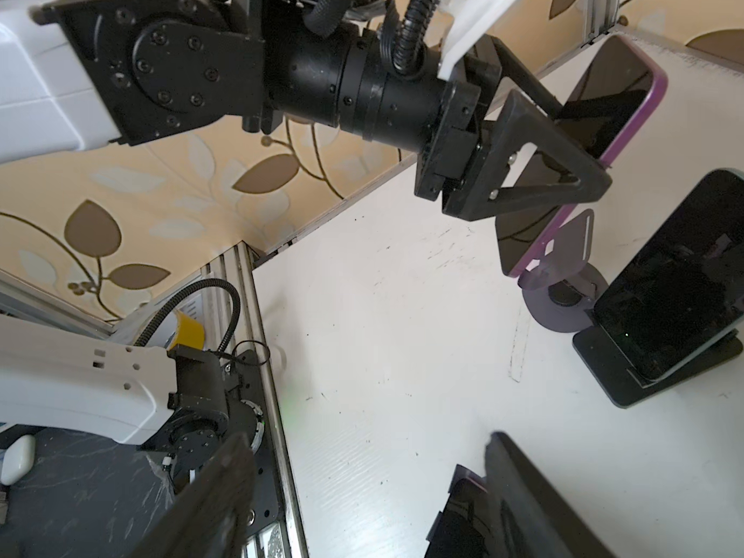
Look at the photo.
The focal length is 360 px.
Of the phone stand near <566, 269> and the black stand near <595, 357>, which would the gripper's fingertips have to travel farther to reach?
The black stand
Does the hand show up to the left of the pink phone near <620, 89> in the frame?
Yes
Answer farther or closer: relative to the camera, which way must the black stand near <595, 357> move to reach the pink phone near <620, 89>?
Closer
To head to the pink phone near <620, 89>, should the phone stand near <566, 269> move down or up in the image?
Up
